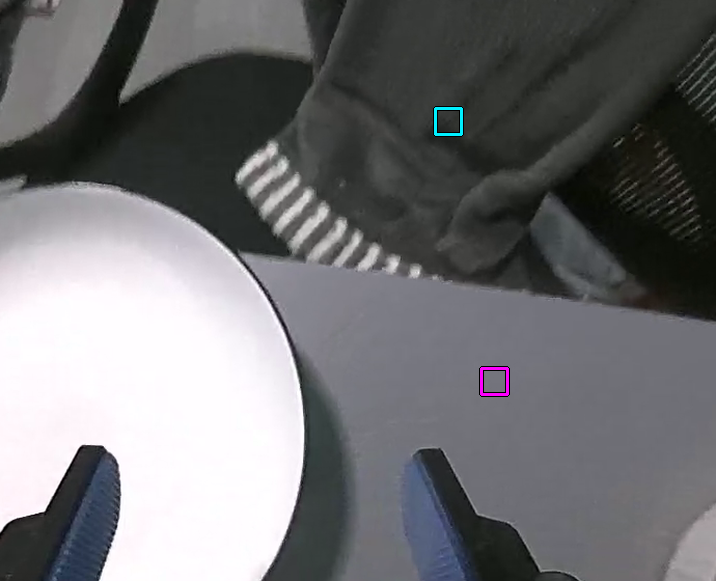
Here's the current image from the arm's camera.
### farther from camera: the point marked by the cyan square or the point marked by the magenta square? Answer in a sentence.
Ranking the point marked by the cyan square and the point marked by the magenta square by depth, the farther comes out as the point marked by the cyan square.

